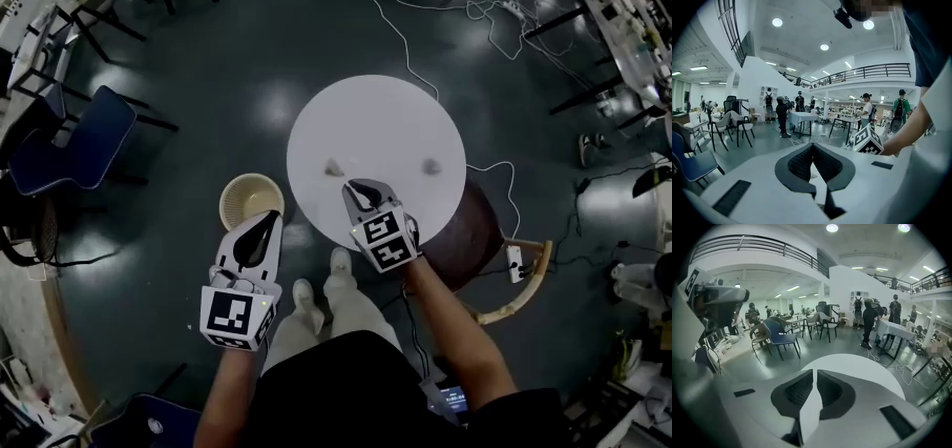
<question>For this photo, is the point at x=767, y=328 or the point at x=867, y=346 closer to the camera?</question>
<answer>point at x=767, y=328</answer>
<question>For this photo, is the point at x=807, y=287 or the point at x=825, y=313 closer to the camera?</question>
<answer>point at x=825, y=313</answer>
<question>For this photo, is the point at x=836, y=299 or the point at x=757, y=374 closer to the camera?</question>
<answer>point at x=757, y=374</answer>
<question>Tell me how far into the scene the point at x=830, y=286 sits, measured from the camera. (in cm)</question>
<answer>392</answer>
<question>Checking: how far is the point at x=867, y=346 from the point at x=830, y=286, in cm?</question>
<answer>449</answer>
